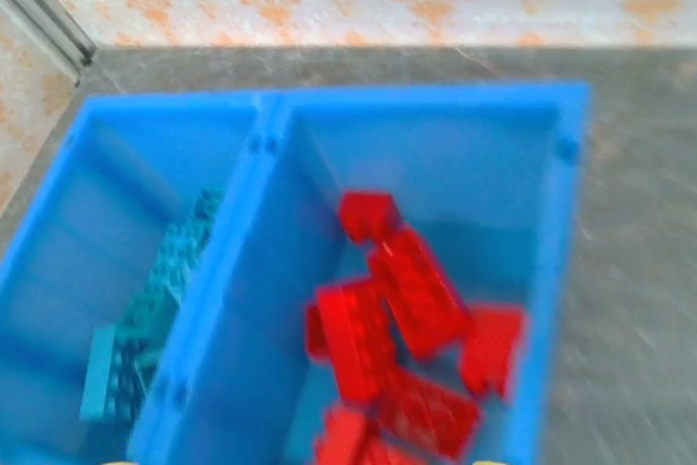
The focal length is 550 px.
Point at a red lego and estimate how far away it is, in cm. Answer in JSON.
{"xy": [427, 306], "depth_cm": 28.8}
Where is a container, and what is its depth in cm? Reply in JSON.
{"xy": [477, 162], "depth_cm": 28.7}
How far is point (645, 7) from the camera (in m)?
0.346
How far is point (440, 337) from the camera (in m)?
0.284
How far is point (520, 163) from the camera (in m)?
0.276
